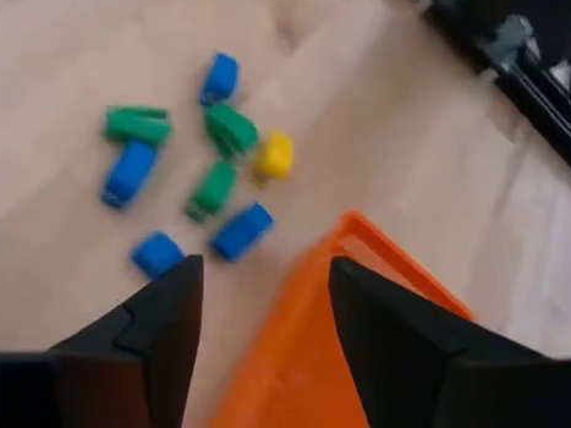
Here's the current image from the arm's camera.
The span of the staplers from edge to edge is 2cm.
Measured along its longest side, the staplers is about 4cm.
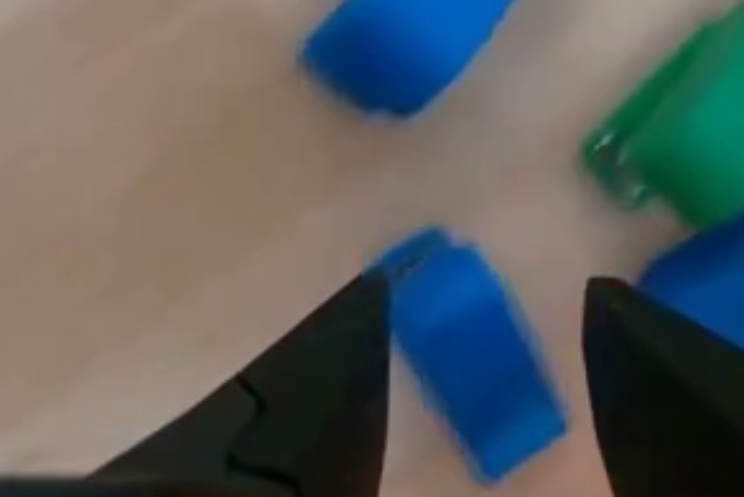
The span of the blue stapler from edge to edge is 2cm.
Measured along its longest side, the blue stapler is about 4cm.
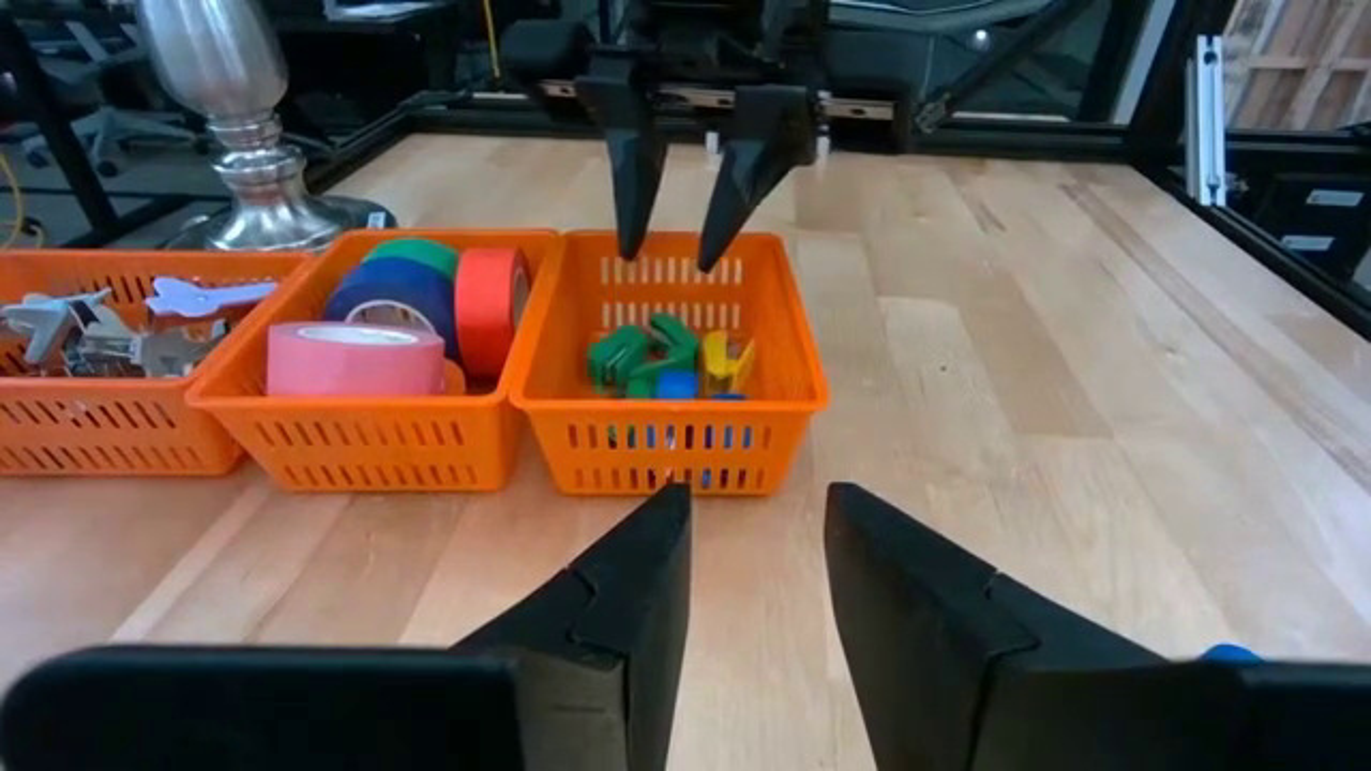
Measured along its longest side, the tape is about 7cm.
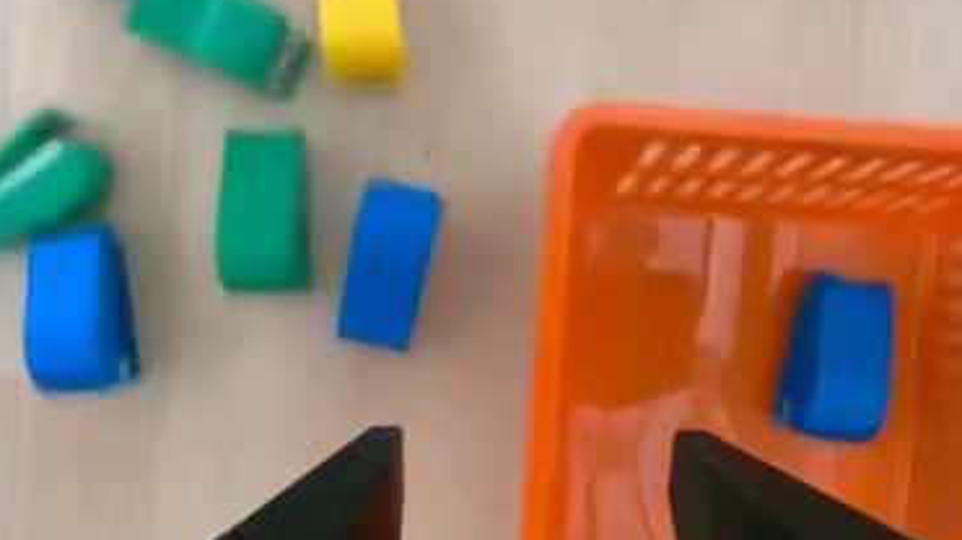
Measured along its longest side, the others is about 4cm.
